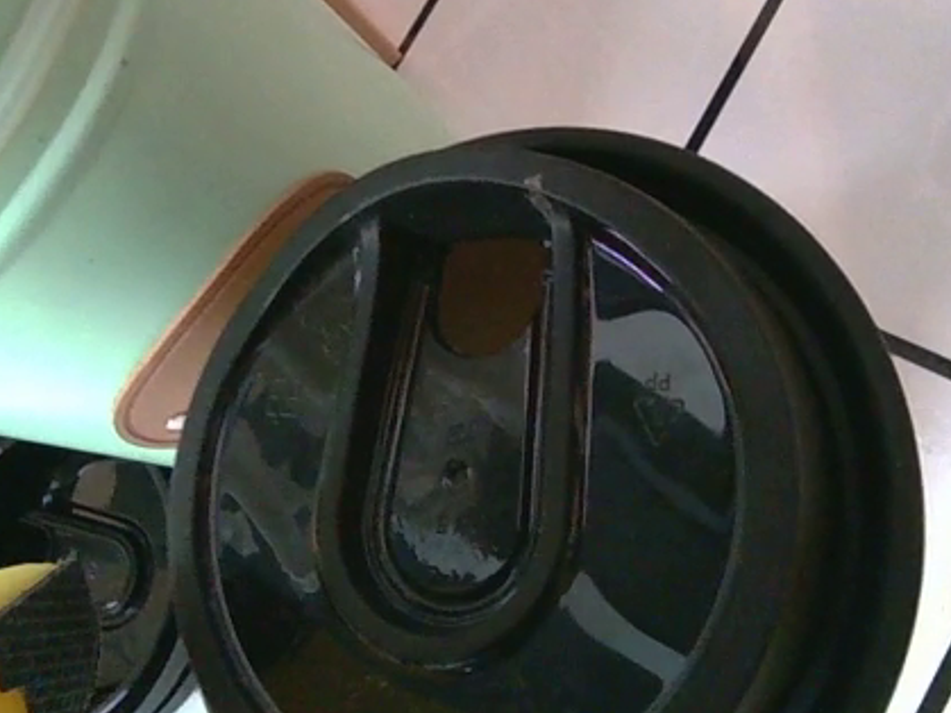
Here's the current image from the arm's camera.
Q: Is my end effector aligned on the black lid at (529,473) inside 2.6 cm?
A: Yes
